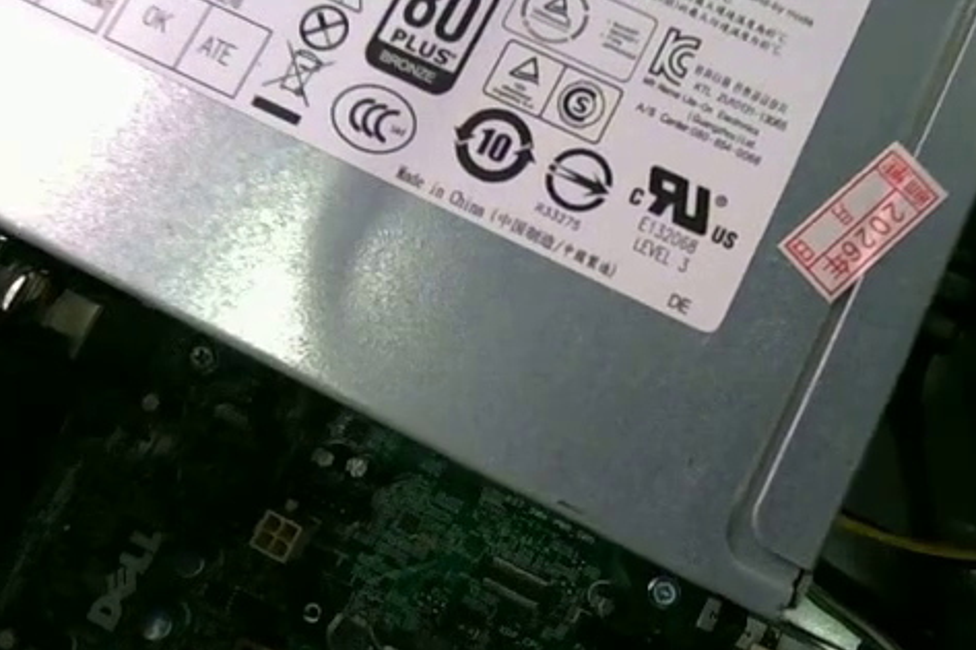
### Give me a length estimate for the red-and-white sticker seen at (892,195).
1.5 centimetres

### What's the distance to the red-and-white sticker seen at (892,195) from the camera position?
7.4 centimetres

